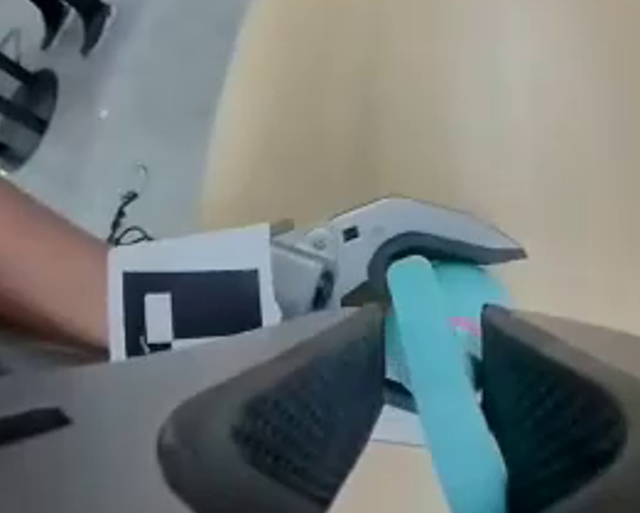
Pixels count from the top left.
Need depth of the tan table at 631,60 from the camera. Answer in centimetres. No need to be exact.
23 centimeters

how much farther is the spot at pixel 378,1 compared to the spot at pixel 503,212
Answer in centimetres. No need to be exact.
5 centimeters

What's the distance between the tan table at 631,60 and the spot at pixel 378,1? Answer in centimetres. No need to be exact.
28 centimeters

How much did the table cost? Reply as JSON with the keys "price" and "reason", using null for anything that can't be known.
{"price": null, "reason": "I can't tell what the table cost from a photo."}

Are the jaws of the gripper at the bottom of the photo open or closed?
Open, at least partly

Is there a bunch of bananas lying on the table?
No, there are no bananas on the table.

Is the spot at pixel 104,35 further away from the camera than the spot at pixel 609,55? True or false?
True

